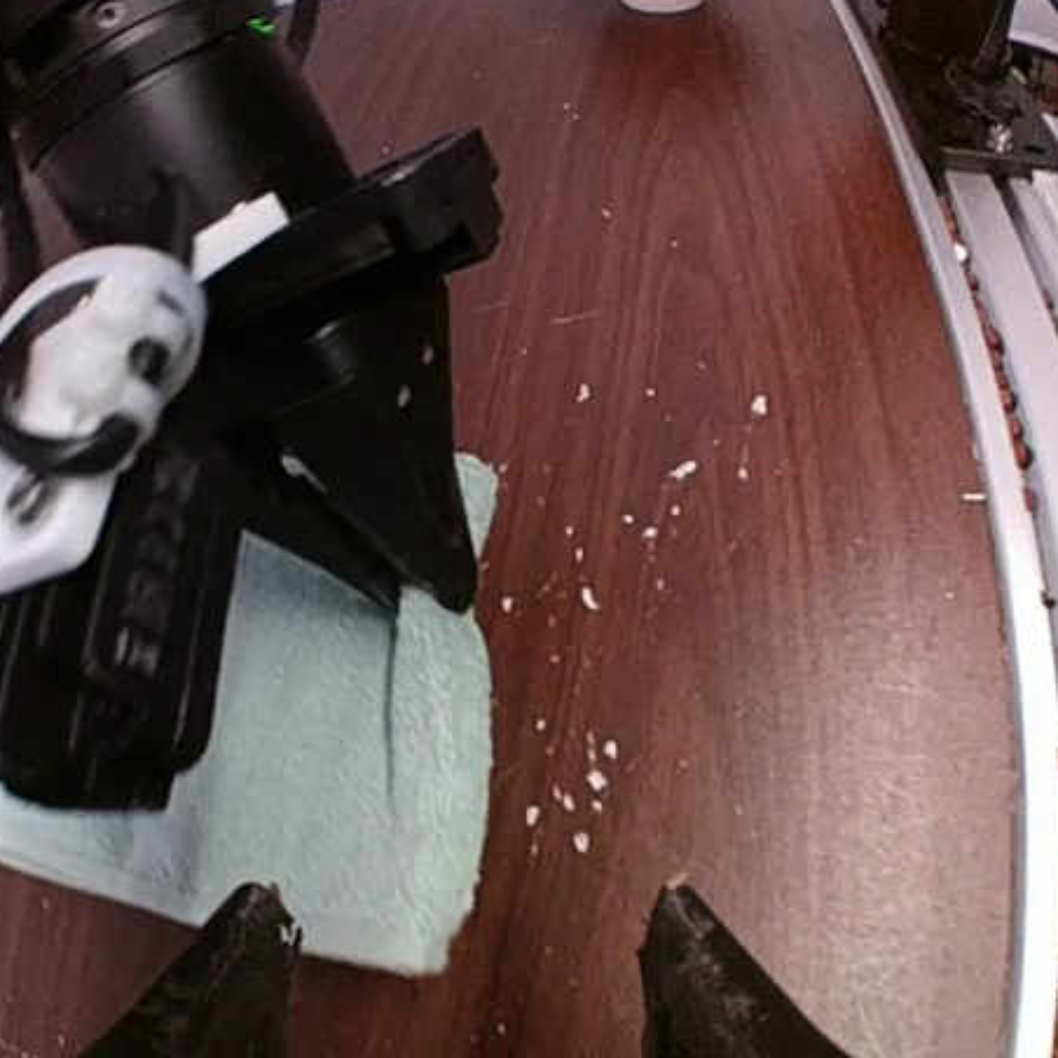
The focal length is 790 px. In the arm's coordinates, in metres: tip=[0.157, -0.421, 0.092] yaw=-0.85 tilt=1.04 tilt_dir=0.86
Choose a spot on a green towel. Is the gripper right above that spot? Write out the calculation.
Green towel: pixel (317, 801)
Going straight down, the gripper lands at: (541, 954)
Gap right in the picture ≈ -0.055 m
Gap up in the picture ≈ 0.038 m
Picture right, in the arm's axes = (cos(yaw), sin(yaw)) = (cos(-0.85), sin(-0.85)) = (0.660, -0.751)
Picture up, in the arm's axes = (-sin(yaw), cos(yaw)) = (0.751, 0.660)
Move = gap right × picture right + gap up × picture up = -0.055 × (0.660, -0.751) + 0.038 × (0.751, 0.660) = (-0.008, 0.066) m
Target = tip + move = (0.157, -0.421) + (-0.008, 0.066) = (0.149, -0.355) m
Distance to move = √((-0.008)² + 0.066²) = 0.066 m
Lined up (within 0.02 m)? 0.066 ≥ 0.02, so no
